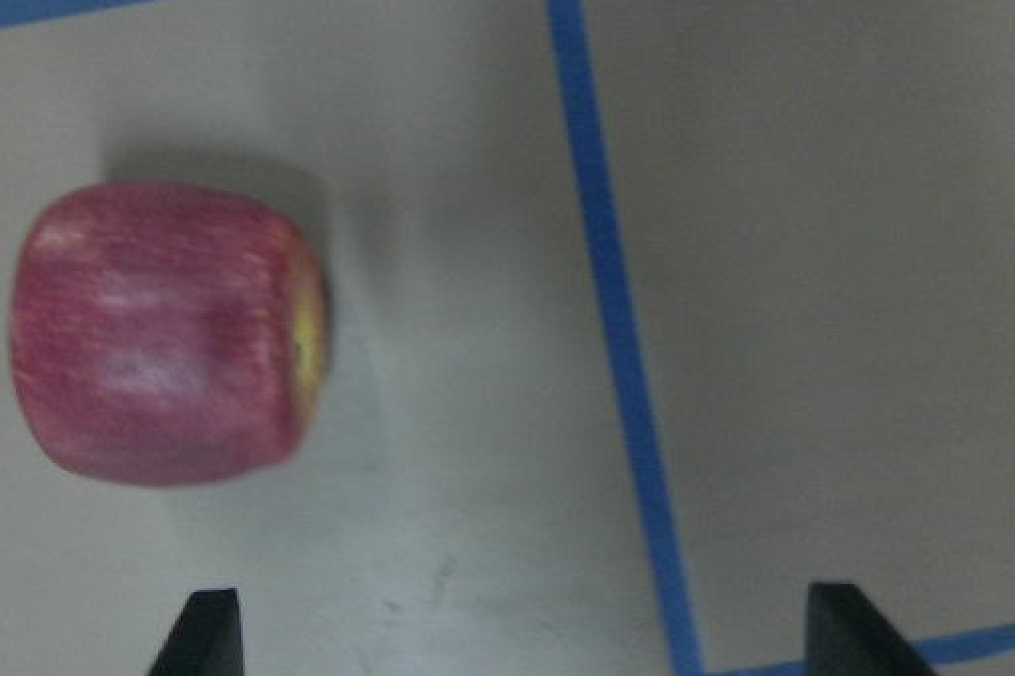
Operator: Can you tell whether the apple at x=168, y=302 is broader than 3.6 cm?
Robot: Yep.
